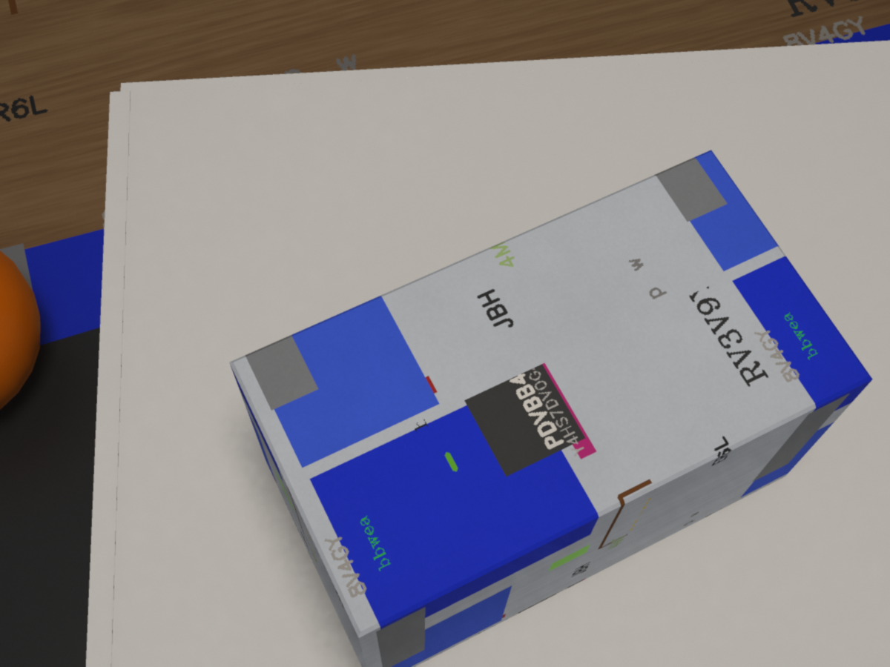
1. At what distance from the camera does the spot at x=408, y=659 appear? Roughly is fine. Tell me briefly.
The camera is 0.29 metres from the spot at x=408, y=659.
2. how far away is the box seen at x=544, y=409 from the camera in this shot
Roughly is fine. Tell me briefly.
Its depth is about 0.26 metres.
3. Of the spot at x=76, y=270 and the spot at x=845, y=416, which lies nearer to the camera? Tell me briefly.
I'd say the spot at x=845, y=416.
